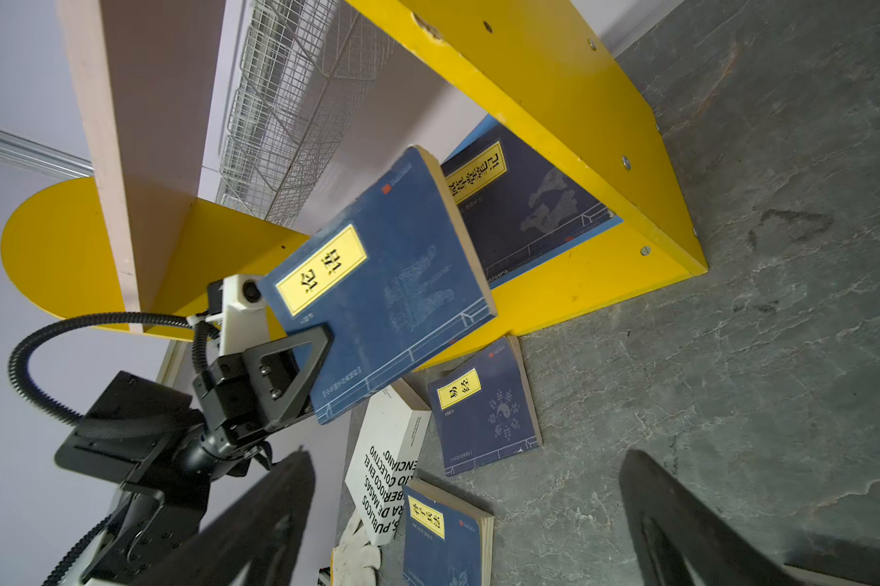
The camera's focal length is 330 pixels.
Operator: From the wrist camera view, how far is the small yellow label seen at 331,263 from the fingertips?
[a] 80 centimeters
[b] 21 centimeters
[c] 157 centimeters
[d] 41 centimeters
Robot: b
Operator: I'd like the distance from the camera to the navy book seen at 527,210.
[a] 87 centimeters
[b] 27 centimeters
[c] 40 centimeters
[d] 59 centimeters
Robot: b
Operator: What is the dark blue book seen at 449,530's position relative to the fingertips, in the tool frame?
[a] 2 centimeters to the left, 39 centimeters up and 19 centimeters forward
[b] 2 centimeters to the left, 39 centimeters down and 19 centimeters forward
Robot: b
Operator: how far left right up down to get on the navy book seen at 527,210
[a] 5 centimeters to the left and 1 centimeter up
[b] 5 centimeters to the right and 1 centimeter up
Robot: b
